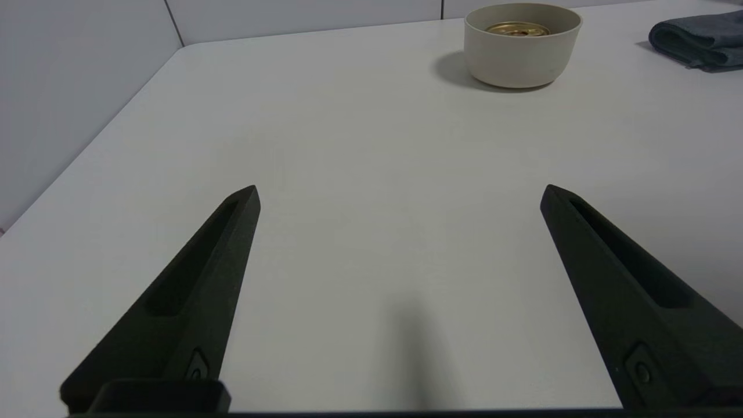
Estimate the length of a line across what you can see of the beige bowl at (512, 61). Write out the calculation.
Real span: about 10.2 cm
Edge pixels: (464, 45), (573, 45)
Span in the image = 573 - 464 = 109 px
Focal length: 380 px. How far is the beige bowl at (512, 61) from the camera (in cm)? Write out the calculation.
Distance = focal length * real span / span in the image = 380 * 10.2 / 109 = 35.6 cm
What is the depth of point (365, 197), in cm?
28.1
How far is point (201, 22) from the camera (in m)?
0.575
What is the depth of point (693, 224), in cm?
23.7
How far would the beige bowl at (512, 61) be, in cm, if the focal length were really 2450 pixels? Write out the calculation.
Distance = focal length * real span / span in the image = 2450 * 10.2 / 109 = 229.3 cm
